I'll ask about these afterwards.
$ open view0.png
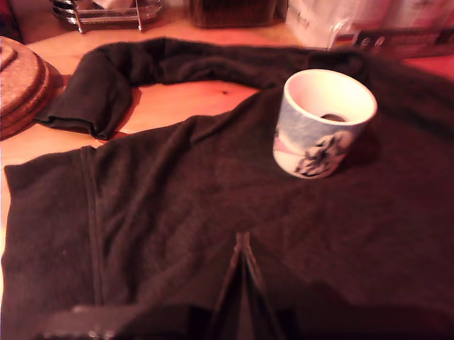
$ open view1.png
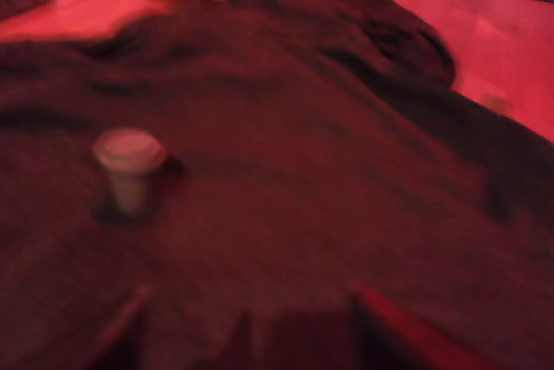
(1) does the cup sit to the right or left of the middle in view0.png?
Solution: right
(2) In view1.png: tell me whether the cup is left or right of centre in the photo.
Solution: left
